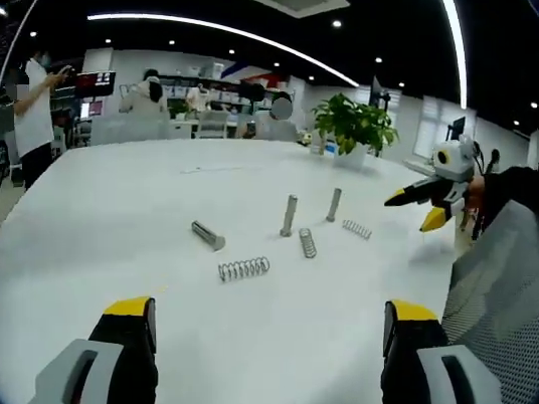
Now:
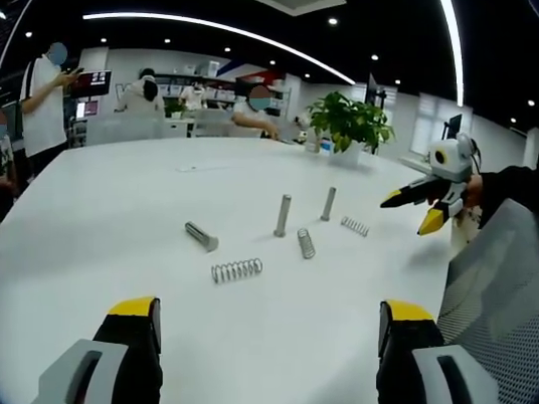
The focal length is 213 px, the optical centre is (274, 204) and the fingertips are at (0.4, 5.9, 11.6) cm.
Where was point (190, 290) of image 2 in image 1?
[195, 288]
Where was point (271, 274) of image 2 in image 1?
[277, 273]
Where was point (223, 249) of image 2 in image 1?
[230, 248]
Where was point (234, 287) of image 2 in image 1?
[240, 286]
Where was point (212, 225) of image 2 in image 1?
[218, 224]
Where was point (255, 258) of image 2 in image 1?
[262, 257]
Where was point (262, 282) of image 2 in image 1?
[268, 281]
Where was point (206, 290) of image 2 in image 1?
[212, 289]
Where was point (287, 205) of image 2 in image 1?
[293, 205]
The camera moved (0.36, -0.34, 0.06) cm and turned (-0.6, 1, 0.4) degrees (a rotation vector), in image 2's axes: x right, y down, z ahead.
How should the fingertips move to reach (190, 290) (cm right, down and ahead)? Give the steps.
Same point in image 1: (195, 288)
Lens distortion: too large to triangulate
Depth: about 17.7 cm
Right of the camera: about -7.9 cm
Down from the camera: about 8.1 cm
From the fingertips = (right, down, depth) - fingertips = (-7.9, 8.1, 17.7) - (0.4, 5.9, 11.6) = (-8.3, 2.2, 6.1) cm
Between the fingers? no
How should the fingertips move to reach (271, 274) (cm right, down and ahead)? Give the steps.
Same point in image 1: (277, 273)
Lens distortion: small
Without the rotation = (277, 273) rotated by (0.6, -1, -0.4) degrees = (274, 271)
Shift in x = 274 - 271 = 3 px, too small to triangulate
Depth: about 22.0 cm
Right of the camera: about -0.4 cm
Down from the camera: about 7.5 cm
From the fingertips = (right, down, depth) - fingertips = (-0.4, 7.5, 22.0) - (0.4, 5.9, 11.6) = (-0.8, 1.6, 10.4) cm
Between the fingers? no
